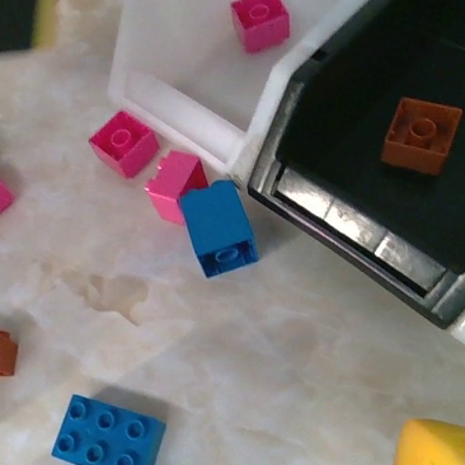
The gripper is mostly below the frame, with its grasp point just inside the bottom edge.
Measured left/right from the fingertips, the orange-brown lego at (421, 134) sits 13.8cm right.
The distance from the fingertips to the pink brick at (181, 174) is 20.9cm.
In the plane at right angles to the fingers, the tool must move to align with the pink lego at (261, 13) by 6.2cm right and 7.5cm up.
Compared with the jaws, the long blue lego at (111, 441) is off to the left.
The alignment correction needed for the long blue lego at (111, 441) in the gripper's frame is 3.0cm left and 11.3cm down.
